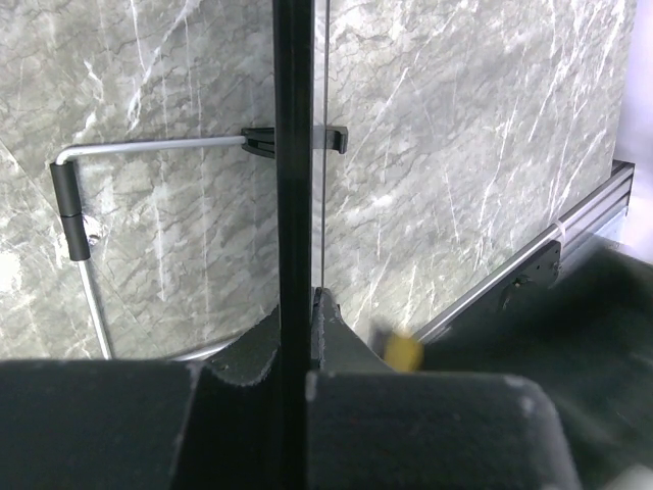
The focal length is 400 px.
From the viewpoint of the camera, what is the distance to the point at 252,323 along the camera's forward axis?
30.8 cm

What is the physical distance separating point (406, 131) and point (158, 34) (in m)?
0.19

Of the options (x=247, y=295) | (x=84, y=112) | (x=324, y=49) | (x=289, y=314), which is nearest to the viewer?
(x=289, y=314)

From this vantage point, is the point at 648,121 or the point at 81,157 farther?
the point at 648,121

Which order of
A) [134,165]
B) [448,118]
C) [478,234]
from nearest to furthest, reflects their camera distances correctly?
[134,165] → [448,118] → [478,234]

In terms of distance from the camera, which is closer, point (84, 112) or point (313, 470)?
point (313, 470)

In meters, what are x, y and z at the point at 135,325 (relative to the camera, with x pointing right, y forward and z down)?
(-0.123, 0.257, 0.050)

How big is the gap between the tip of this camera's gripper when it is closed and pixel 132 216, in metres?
0.14

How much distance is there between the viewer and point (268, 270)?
0.978 ft

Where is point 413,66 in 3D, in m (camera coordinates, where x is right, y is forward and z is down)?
(0.067, 0.302, -0.137)

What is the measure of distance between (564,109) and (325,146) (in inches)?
12.39

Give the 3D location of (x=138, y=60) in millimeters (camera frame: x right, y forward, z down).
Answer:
(-97, 205, -97)

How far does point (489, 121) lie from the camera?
0.37 metres

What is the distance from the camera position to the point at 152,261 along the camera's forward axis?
248 mm

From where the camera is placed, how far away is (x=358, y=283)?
35.6 centimetres

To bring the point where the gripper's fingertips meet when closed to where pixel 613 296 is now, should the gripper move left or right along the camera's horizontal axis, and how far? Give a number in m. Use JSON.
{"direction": "right", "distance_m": 0.114}

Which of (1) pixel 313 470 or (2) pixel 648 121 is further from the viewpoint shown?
(2) pixel 648 121

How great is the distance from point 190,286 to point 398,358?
0.15 meters

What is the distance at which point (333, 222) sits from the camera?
0.31 metres

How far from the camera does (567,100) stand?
0.43 meters

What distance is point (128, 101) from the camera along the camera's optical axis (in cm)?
20.9

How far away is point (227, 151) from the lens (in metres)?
0.25

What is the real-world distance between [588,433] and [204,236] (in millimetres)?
222

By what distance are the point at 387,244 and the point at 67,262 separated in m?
0.24

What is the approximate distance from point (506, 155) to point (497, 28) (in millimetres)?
123

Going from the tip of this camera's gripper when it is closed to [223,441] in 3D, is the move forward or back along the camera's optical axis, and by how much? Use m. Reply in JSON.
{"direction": "back", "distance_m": 0.103}

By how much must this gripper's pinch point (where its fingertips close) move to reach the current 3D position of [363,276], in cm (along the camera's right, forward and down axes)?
(4.0, 20.7, 0.8)
